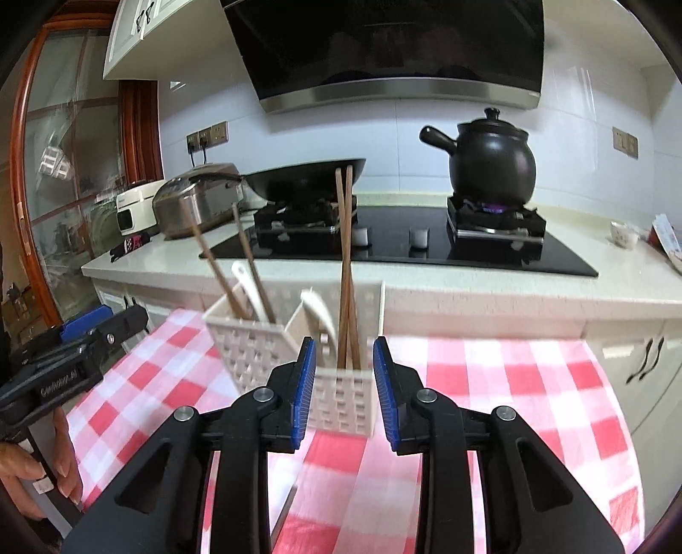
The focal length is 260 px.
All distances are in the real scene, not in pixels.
**How far is the spot at pixel 282,153 to the spot at pixel 171,423?**
0.99 metres.

**How far into the scene is the spot at pixel 354,464, counting from the camera?**
0.21 metres.

**How much more distant than the spot at pixel 278,411 is the spot at pixel 282,153?**
0.81 metres.

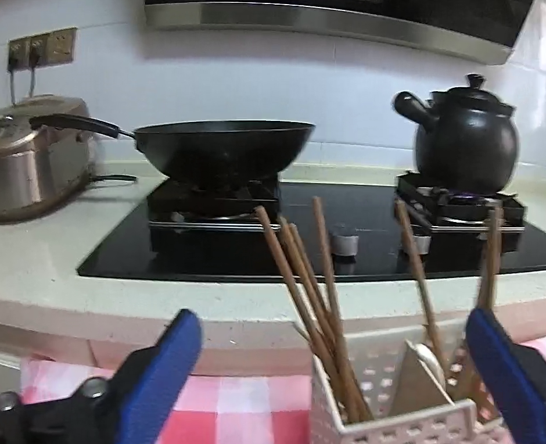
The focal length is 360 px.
**How far is the spot at pixel 401,401 to the spot at pixel 458,77?**
0.89 metres.

**How far into the scene is the spot at pixel 360,111, counting from the camera?**
0.86 metres.

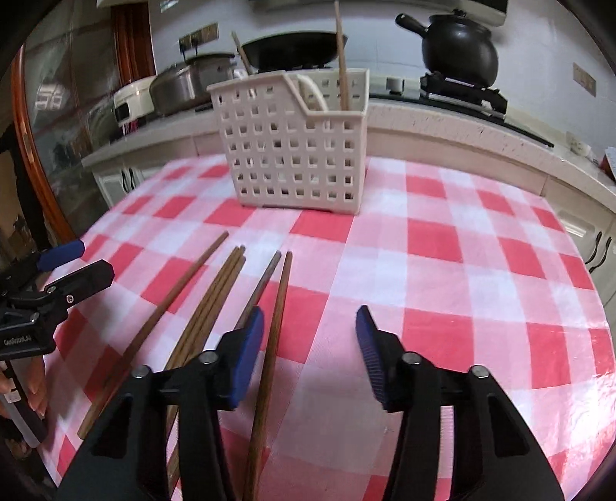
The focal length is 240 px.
**How far is the spot at pixel 155,381 to the spot at pixel 436,260?**
0.21 metres.

**How far into the scene is the spot at pixel 177,330, counting from the camera?**
0.16 metres.

